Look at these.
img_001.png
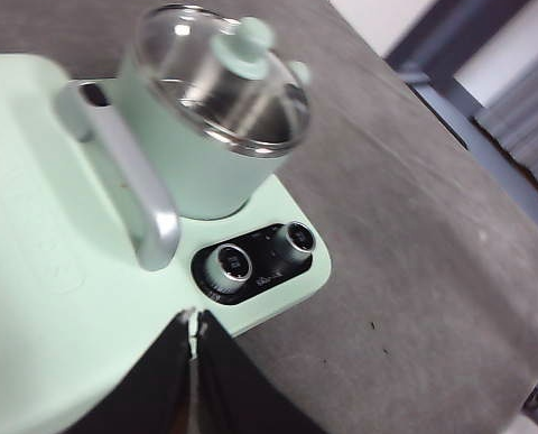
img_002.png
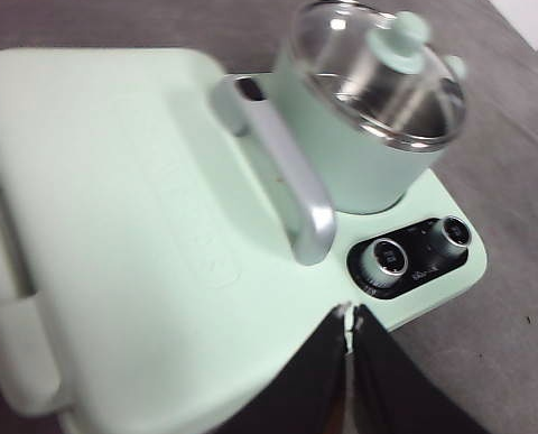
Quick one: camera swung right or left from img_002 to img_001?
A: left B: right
B
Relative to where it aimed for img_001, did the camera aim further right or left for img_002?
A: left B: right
A
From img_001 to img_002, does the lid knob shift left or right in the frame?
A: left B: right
B
